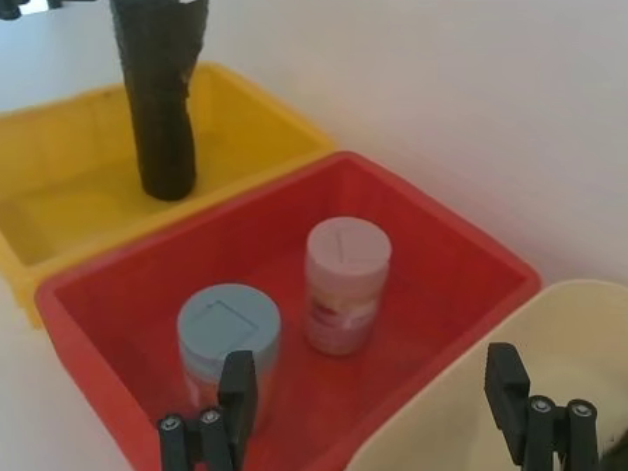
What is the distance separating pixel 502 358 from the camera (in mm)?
161

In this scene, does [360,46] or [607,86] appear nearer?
[607,86]

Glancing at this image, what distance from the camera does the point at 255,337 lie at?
0.881 feet

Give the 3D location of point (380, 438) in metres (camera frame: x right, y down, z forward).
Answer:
(0.030, 0.090, 0.243)

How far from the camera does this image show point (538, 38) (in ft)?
1.122

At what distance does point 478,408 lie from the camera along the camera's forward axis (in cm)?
34.1

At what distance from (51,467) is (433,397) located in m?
0.205

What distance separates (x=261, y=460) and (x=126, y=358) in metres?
0.107

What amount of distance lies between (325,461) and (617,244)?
9.77 inches

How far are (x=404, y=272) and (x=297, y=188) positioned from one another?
0.336 ft

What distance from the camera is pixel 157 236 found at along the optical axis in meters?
0.336

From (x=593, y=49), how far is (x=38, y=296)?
0.342 m

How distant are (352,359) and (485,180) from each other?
6.75 inches

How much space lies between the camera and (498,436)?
13.06 inches

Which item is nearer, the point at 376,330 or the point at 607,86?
the point at 607,86

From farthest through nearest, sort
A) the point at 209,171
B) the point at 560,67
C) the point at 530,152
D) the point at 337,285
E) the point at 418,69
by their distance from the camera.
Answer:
the point at 209,171, the point at 418,69, the point at 530,152, the point at 560,67, the point at 337,285

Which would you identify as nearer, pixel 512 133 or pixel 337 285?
pixel 337 285

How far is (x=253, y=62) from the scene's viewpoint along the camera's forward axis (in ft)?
1.876

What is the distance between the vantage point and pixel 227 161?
20.18 inches

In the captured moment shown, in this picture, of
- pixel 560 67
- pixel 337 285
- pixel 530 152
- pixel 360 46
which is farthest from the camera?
pixel 360 46

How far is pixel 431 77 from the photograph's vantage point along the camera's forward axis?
0.417 metres

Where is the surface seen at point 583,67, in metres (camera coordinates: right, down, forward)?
(0.165, -0.103, 0.328)

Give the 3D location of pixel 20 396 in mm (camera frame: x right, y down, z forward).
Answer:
(-170, 93, 327)
